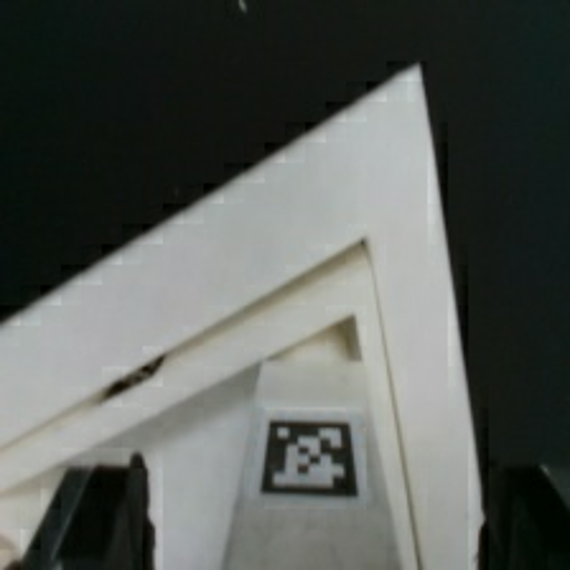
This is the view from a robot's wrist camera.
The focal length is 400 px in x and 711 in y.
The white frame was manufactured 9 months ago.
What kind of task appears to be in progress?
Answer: Robotic manipulation or assembly
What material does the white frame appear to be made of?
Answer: The white frame appears to be made of plastic.
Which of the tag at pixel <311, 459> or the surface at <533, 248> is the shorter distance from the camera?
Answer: The tag at pixel <311, 459>.
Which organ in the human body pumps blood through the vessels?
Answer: The heart
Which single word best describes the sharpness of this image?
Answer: Blurry
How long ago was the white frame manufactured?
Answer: 9 months ago
